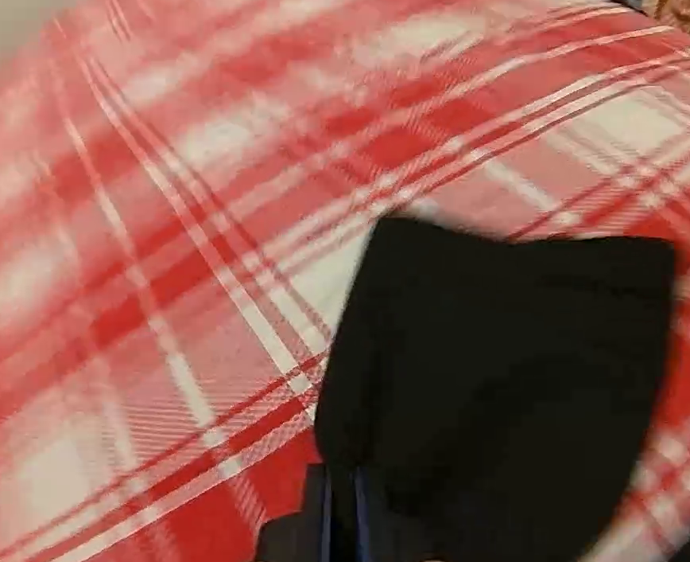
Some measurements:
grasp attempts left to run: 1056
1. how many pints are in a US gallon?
There are 8 US pints in a US gallon.
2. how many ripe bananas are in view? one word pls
Zero.
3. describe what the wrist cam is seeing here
A dark piece of cloth lies on red and white plaid fabric, with part of the gripper showing at the bottom edge.
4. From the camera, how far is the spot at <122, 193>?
The camera is separated from the spot at <122, 193> by 31.2cm.
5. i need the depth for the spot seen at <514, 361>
The picture puts the spot seen at <514, 361> at a depth of 16.2cm.
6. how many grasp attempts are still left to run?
There are 1056 grasp attempts left to run.
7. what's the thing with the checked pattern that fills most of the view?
It's a piece of plaid fabric, like a blanket or sheet.
